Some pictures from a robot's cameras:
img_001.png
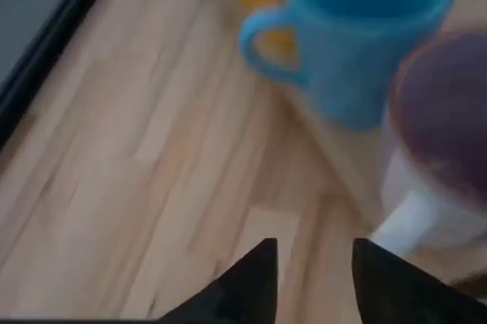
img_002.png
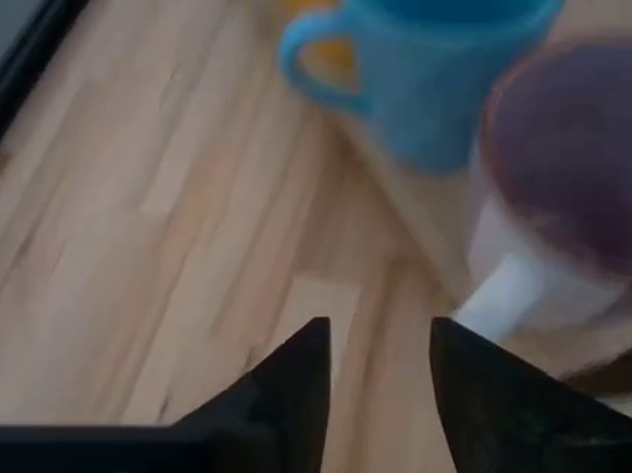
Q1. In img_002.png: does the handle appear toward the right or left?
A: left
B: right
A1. B

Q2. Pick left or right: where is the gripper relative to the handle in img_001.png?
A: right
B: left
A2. B

